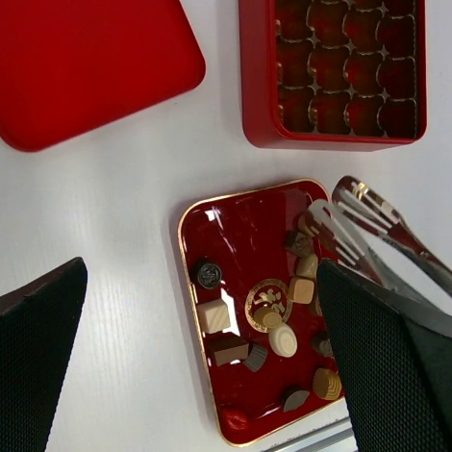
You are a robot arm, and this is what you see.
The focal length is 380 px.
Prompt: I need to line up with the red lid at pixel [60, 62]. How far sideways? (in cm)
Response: 11.6 cm to the left or so.

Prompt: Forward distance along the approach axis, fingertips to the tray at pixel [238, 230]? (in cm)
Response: 14.9 cm more.

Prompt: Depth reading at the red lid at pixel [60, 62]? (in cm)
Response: Depth: 30.5 cm.

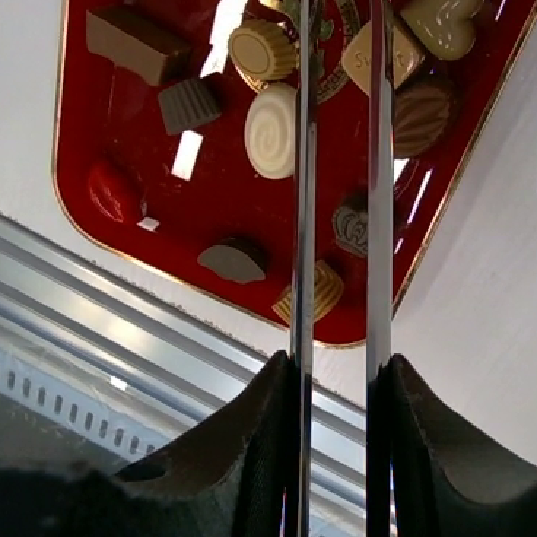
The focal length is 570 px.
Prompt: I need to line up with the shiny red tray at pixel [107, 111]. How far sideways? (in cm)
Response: 10.7 cm to the left or so.

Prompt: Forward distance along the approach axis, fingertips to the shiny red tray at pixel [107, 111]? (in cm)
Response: 14.2 cm more.

